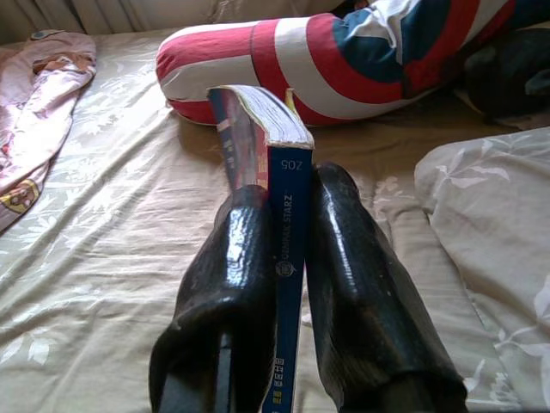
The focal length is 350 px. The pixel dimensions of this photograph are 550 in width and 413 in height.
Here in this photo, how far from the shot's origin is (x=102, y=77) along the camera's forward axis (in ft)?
3.454

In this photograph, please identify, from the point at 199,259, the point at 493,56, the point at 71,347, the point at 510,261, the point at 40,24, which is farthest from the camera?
the point at 40,24

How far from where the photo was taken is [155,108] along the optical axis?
0.880 meters

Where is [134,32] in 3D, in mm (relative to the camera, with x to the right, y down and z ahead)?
(-542, -682, 1360)

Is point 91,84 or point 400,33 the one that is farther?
point 91,84

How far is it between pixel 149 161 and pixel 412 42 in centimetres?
55.8

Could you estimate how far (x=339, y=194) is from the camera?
76 millimetres

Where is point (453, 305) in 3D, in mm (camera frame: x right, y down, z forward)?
(228, 127, 423)

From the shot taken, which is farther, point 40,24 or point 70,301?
point 40,24

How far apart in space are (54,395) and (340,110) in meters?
0.613

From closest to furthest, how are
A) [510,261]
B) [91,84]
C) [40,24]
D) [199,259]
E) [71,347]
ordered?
[199,259]
[510,261]
[71,347]
[91,84]
[40,24]

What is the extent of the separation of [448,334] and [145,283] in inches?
16.03

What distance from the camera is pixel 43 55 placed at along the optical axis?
1.064 meters

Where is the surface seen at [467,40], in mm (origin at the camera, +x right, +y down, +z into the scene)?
(345, -284, 590)

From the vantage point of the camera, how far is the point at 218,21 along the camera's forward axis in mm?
1164

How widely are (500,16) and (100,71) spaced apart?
1.068m

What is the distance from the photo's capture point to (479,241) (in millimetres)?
410

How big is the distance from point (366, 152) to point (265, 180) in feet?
1.973

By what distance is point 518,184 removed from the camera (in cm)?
42.2

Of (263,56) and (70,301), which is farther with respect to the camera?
(263,56)

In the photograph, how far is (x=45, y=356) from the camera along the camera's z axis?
44.3cm

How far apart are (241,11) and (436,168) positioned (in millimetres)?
898

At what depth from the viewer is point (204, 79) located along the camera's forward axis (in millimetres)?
672
